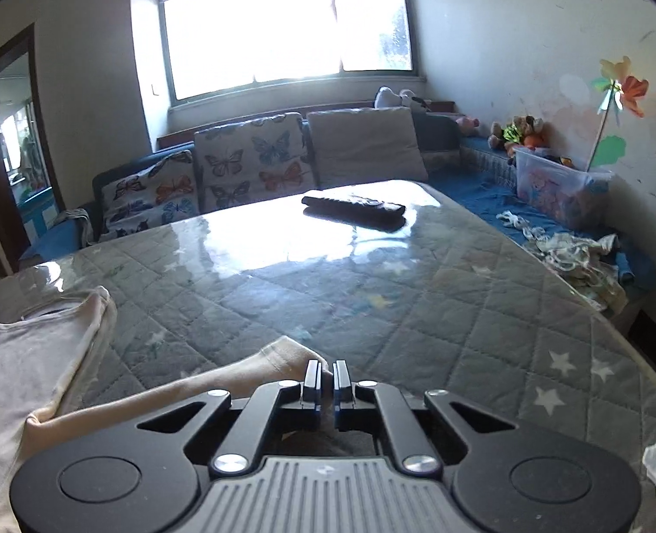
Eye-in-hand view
Tell me the distance between the surface at 365,76 and the surface at 555,194. Round it. Reply in plain English.
Answer: The distance separating the surface at 365,76 and the surface at 555,194 is roughly 6 feet.
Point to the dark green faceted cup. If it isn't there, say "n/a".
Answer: n/a
